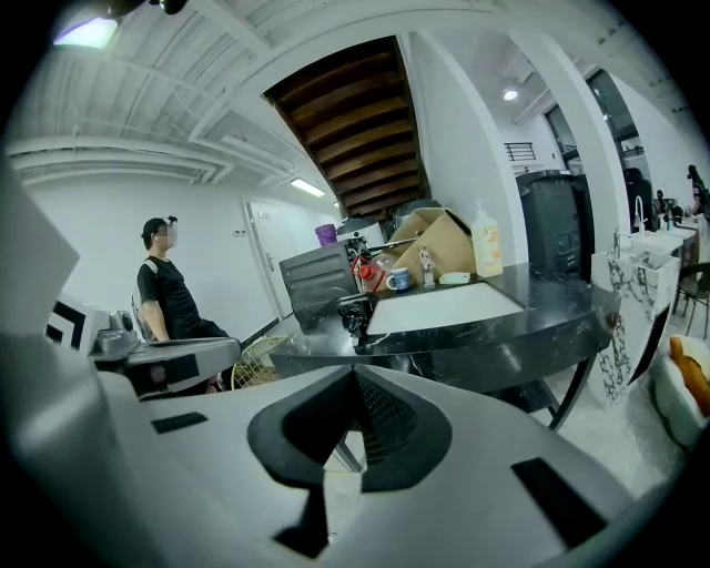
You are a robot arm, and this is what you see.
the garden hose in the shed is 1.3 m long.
Query: What is the distance between the camera and pixel [359, 189]?
Result: 2.32 m.
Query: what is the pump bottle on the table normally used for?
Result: it's normally used for dispensing a liquid, like soap or lotion, by pressing the pump.
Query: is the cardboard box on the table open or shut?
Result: the cardboard box looks open.
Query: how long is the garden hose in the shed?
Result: the garden hose is 1.3 m long.
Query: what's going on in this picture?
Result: it's a wide fisheye view of a white room with a cluttered dark marble-look table, wooden stairs overhead and a person in dark clothes sitting on the left.
